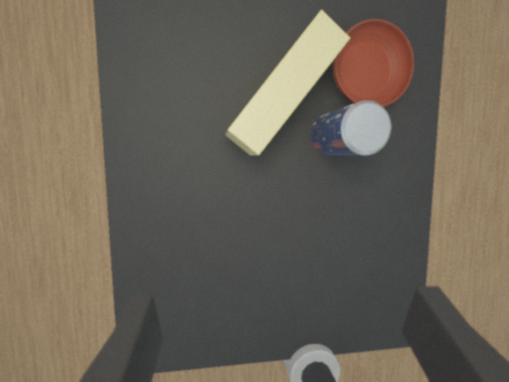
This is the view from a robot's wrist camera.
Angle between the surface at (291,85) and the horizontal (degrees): 0 degrees
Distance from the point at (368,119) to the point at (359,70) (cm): 15.6 cm
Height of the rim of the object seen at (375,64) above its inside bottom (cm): 2.8 cm
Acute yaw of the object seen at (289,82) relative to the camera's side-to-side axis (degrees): 52 degrees
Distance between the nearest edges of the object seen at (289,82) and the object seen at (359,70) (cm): 0.5 cm
